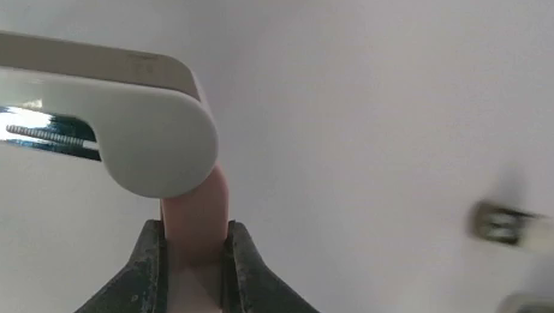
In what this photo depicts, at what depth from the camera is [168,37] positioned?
192 mm

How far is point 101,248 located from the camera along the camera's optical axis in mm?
187

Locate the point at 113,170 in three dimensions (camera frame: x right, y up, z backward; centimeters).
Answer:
(-3.4, -0.3, -10.4)

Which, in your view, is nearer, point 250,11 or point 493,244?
point 250,11

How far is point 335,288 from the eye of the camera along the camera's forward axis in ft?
0.95

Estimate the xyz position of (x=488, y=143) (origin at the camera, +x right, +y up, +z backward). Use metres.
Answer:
(0.142, 0.009, -0.375)

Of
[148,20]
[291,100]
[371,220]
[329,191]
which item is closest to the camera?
[148,20]

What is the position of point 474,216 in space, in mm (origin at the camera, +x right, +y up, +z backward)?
(134, -42, -378)

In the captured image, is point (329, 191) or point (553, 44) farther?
point (553, 44)

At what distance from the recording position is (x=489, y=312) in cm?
43.0

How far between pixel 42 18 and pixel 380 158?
195 mm

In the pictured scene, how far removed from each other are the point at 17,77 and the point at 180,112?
3.1cm

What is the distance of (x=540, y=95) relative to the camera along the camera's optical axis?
0.42m

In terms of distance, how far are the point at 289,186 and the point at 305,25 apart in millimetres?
75

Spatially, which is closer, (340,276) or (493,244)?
(340,276)

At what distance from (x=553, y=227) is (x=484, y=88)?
102 mm

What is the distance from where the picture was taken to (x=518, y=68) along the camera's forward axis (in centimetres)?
38.6

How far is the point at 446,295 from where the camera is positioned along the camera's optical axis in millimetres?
377

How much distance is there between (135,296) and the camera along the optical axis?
0.280 ft

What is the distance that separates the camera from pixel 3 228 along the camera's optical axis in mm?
161

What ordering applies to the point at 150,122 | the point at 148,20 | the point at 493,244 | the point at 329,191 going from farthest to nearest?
the point at 493,244 → the point at 329,191 → the point at 148,20 → the point at 150,122

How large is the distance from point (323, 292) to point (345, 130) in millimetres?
88

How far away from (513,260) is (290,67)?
0.30 meters
